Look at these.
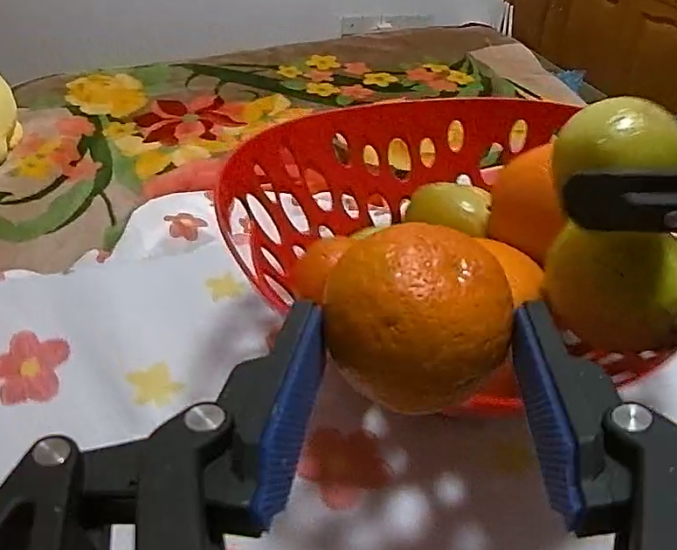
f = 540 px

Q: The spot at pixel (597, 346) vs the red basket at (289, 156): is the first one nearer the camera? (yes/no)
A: Yes.
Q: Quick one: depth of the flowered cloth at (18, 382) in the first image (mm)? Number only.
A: 265
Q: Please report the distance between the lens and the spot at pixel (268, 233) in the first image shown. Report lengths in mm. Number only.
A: 270
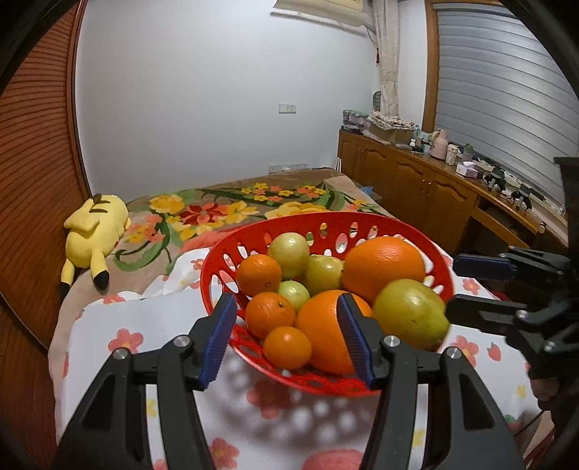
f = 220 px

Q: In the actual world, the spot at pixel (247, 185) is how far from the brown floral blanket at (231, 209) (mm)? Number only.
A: 281
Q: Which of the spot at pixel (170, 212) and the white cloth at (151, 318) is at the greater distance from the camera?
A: spot at pixel (170, 212)
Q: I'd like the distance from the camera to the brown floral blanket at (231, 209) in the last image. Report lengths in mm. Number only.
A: 1063
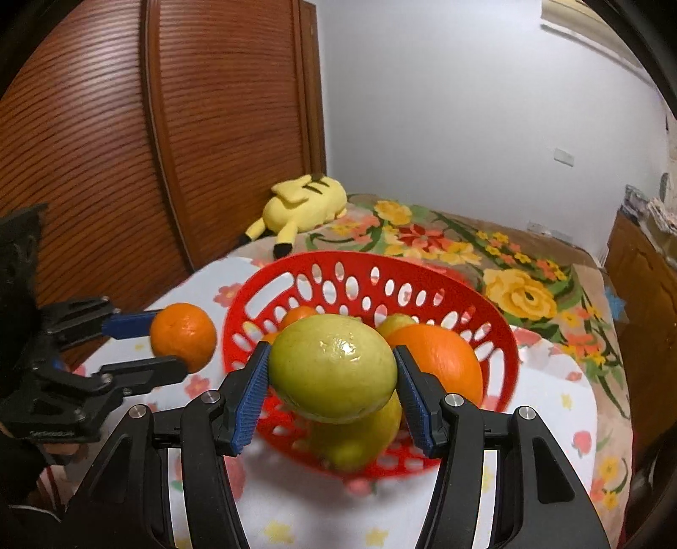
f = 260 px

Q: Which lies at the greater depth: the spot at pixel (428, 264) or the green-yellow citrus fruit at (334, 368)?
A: spot at pixel (428, 264)
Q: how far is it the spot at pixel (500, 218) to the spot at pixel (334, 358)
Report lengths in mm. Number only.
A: 2092
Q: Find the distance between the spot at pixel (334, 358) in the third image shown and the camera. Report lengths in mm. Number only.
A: 94
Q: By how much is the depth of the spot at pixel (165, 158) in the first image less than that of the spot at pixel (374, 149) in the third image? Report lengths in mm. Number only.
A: 934
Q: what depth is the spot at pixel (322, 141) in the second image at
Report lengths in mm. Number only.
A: 2114
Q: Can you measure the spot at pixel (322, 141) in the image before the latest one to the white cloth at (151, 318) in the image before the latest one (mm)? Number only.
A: 2250
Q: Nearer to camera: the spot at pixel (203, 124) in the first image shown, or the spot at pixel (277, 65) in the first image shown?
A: spot at pixel (203, 124) in the first image shown
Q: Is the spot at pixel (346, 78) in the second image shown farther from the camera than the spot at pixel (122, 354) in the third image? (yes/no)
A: Yes.
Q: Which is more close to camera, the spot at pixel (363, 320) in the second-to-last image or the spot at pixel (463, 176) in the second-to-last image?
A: spot at pixel (363, 320) in the second-to-last image
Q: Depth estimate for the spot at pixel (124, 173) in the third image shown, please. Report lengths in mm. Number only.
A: 531
